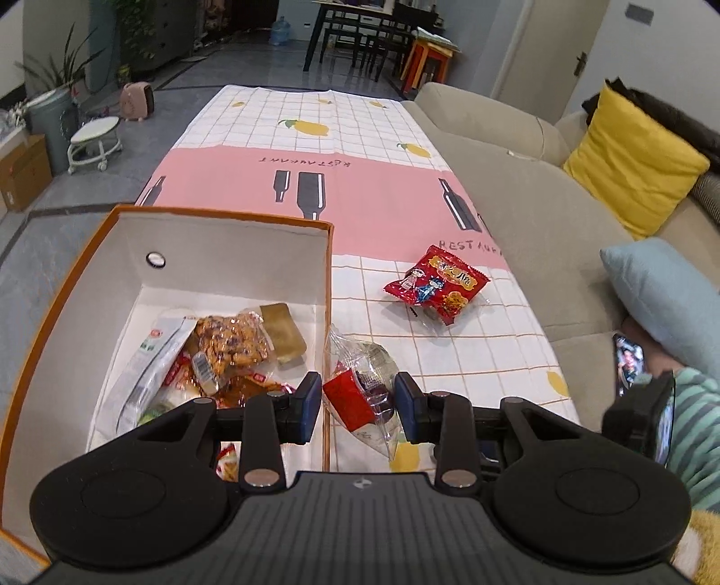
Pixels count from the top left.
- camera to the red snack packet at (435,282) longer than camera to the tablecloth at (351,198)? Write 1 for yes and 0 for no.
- 0
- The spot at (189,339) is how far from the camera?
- Around 28.1 cm.
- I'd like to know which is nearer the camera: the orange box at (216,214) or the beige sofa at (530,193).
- That would be the orange box.
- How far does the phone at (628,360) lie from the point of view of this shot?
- Roughly 41.5 cm from the viewpoint.
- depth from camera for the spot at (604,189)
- Maybe 80.9 cm.
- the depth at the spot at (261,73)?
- 235.9 cm or so.
